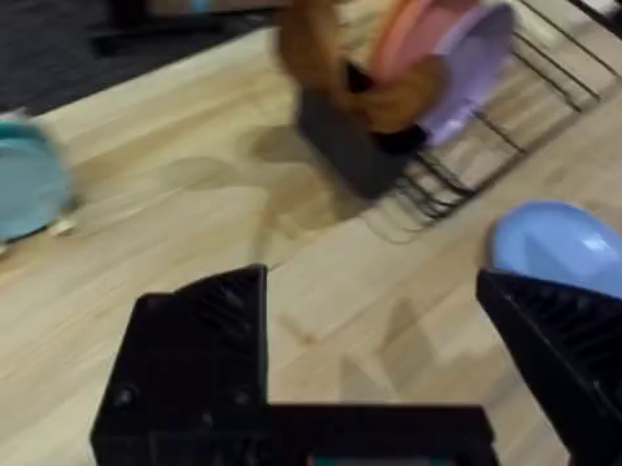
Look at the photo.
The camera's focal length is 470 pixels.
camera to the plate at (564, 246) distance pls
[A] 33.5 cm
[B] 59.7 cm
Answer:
B
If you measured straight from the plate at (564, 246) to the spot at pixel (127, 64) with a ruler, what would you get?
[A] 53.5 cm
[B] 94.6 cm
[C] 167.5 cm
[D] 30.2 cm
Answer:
C
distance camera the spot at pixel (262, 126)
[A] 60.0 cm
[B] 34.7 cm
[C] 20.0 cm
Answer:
A
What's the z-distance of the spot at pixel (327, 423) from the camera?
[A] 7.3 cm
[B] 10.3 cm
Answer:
B
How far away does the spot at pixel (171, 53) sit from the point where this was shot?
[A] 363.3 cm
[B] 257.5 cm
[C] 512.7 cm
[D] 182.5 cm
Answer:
D
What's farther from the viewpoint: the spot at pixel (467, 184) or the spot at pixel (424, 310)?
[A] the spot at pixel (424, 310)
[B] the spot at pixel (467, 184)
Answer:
B
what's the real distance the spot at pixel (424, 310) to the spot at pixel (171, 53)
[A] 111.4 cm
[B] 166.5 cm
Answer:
B
